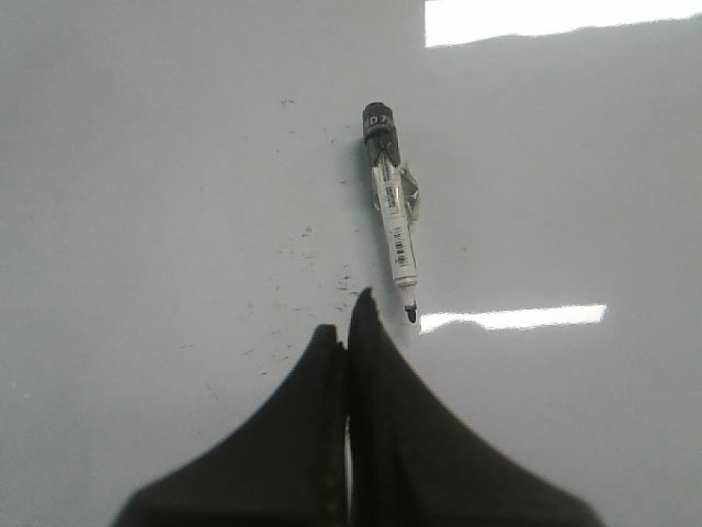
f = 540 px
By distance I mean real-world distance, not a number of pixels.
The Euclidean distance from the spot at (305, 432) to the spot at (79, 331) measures 32.0 cm.
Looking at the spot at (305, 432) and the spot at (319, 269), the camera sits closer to the spot at (305, 432).
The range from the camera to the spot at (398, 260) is 31.6 cm.
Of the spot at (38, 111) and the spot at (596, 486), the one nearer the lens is the spot at (596, 486).
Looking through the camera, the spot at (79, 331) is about 34.7 cm away.
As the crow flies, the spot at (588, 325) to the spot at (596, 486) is 9.0 cm.
